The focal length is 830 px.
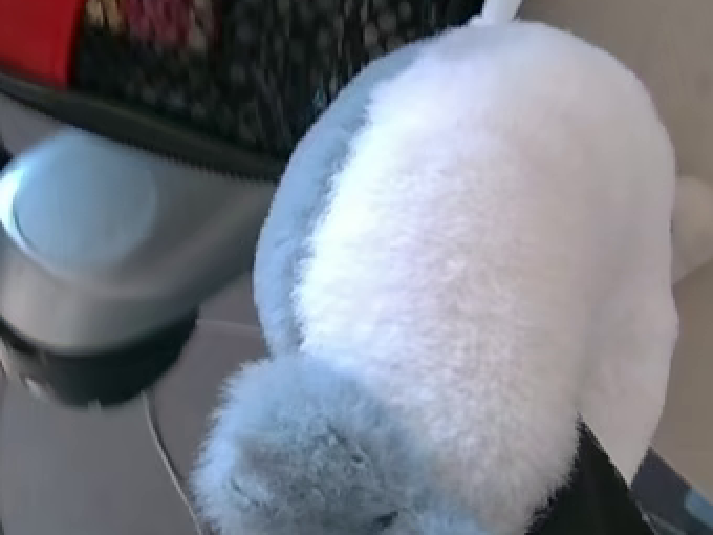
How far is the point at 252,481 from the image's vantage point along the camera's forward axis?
70mm

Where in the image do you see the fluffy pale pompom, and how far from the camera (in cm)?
[454,296], 8.0 cm

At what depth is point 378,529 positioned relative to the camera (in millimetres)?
73

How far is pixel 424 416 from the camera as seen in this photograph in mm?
75

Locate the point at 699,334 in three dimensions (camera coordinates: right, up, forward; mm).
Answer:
(64, -13, 152)

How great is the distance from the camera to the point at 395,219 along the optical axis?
8.3 cm

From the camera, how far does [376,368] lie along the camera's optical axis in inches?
2.98

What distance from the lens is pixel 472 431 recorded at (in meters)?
0.076

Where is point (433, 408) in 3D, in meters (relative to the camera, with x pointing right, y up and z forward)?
(0.007, -0.013, 0.075)

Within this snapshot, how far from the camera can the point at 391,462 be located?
73 millimetres

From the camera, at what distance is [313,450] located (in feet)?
0.233
